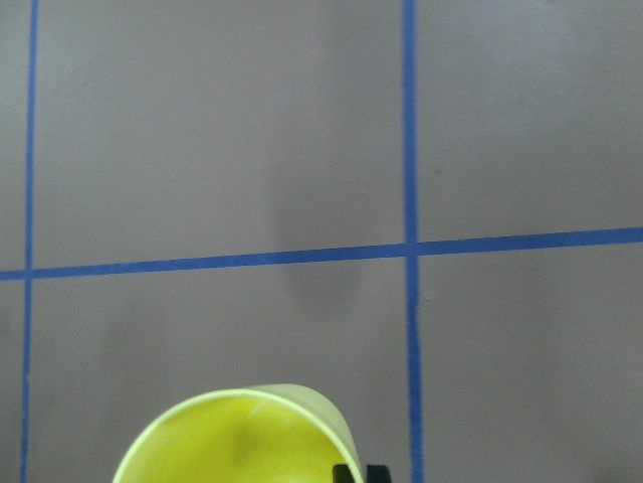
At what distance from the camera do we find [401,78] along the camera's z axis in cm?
36.4

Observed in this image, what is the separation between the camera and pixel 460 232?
13.50 inches

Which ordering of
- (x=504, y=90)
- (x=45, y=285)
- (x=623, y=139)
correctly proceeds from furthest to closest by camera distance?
1. (x=45, y=285)
2. (x=504, y=90)
3. (x=623, y=139)

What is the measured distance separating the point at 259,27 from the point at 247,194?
148 millimetres

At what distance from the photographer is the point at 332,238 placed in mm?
375

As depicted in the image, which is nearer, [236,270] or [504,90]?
[504,90]

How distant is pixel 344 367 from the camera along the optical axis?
0.365m

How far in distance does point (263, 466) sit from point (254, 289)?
20.6cm

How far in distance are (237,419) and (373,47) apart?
0.303 meters

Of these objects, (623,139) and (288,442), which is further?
(623,139)

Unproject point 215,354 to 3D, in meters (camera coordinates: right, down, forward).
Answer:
(-0.092, 0.100, 0.402)

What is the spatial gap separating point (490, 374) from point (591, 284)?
0.302 ft

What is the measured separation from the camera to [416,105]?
1.179 ft

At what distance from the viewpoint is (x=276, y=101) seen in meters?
0.399

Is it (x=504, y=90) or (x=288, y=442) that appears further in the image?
(x=504, y=90)

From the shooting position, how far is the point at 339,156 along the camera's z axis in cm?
37.7

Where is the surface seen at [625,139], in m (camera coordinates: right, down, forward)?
(0.205, -0.068, 0.312)

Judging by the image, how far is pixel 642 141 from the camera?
0.309 m

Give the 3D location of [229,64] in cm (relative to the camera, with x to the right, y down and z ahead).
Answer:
(-8.3, -15.7, 41.6)

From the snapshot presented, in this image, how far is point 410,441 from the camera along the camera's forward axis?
0.344 metres

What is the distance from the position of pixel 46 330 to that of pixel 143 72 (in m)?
0.274

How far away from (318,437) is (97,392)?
12.90 inches

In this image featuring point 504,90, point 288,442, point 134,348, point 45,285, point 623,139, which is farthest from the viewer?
point 45,285
